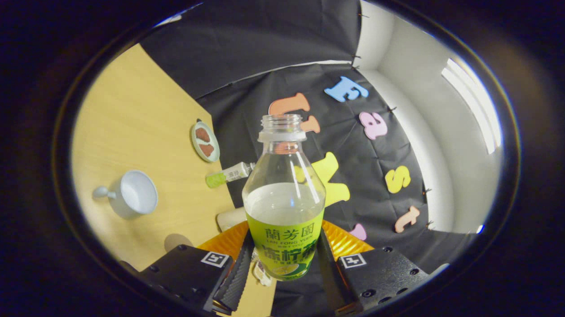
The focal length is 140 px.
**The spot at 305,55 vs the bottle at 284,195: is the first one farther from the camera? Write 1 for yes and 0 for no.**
1

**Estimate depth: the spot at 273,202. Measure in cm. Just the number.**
8.8

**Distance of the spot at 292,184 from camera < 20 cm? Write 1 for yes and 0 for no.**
1

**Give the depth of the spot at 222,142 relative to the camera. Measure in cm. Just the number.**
76.0

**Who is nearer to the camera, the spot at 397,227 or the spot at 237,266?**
spot at 237,266

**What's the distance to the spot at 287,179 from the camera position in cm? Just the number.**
9.1

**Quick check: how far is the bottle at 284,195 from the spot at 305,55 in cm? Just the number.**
114.4

